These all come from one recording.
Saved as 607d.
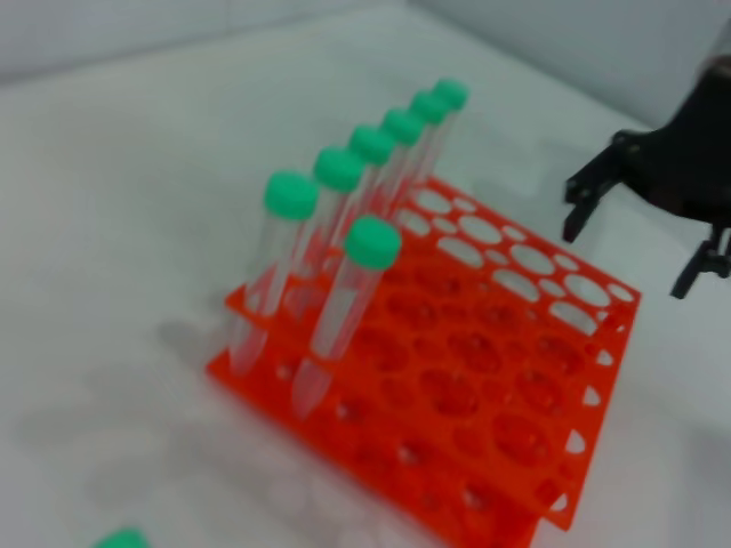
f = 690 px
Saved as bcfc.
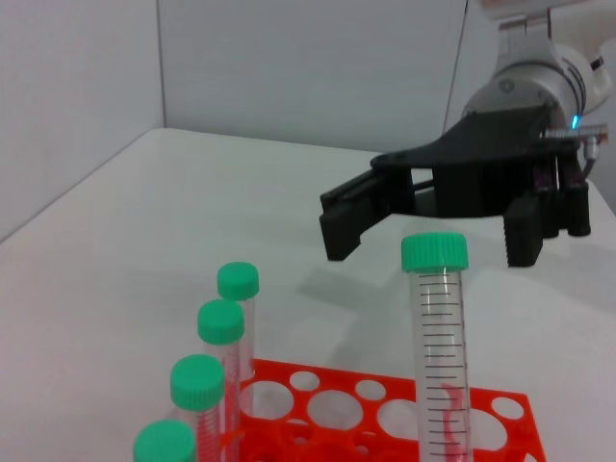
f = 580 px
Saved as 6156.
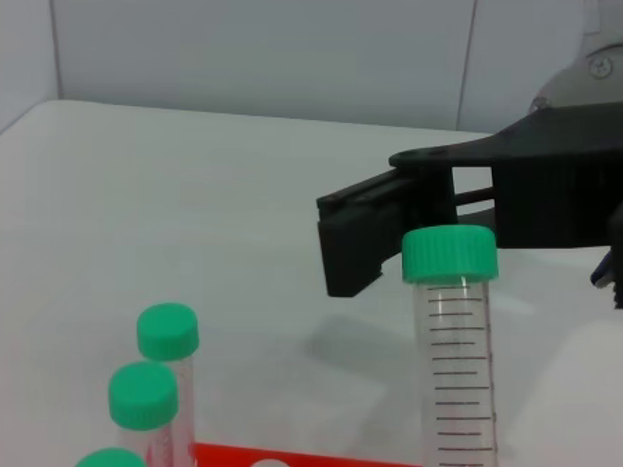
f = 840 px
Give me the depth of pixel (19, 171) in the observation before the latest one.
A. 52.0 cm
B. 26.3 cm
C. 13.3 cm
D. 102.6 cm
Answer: A
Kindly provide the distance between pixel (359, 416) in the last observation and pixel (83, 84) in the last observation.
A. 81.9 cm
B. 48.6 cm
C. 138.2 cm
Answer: B
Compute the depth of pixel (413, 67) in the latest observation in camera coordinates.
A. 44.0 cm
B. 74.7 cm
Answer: B
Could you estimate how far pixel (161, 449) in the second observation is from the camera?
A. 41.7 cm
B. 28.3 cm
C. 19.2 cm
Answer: C
